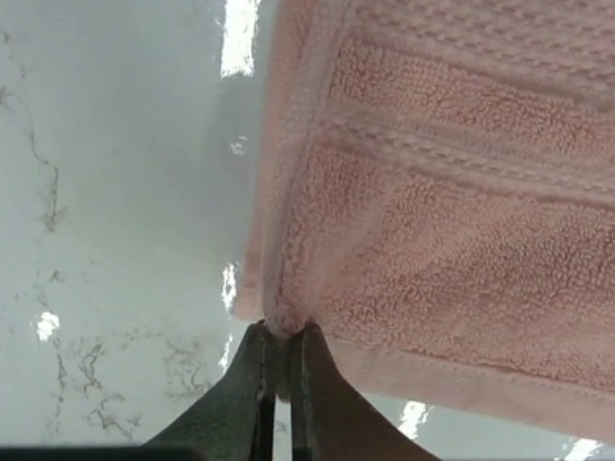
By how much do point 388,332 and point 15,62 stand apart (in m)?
0.108

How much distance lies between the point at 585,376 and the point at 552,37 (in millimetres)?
88

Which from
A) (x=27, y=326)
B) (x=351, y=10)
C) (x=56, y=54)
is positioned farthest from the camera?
(x=27, y=326)

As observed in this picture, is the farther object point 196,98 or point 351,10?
point 196,98

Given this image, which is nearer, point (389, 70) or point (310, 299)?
point (389, 70)

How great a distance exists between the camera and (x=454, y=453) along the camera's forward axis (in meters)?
0.201

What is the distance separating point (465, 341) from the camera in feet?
0.500

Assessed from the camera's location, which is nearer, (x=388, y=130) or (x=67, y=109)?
(x=388, y=130)

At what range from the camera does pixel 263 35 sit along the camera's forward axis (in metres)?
0.132

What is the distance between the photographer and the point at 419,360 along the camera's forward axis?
0.156 m

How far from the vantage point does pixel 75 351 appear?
19.5 centimetres

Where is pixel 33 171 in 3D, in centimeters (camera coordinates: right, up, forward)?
(-7.0, 1.5, 15.8)

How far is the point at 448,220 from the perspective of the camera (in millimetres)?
136

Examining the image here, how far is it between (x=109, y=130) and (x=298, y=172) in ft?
0.166

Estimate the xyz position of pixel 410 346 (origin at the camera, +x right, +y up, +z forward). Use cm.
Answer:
(2.6, -2.9, 15.4)

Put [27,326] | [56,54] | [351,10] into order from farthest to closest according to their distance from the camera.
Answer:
[27,326]
[56,54]
[351,10]

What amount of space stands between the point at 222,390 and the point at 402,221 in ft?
0.188

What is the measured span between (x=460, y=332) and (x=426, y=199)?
0.038 metres

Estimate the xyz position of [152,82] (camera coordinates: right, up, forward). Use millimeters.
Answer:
(-35, 33, 141)

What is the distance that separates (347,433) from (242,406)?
1.8 centimetres

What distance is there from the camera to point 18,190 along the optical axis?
16.1cm

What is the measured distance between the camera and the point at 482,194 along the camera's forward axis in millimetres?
133

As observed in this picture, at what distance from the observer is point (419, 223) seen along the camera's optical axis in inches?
5.36
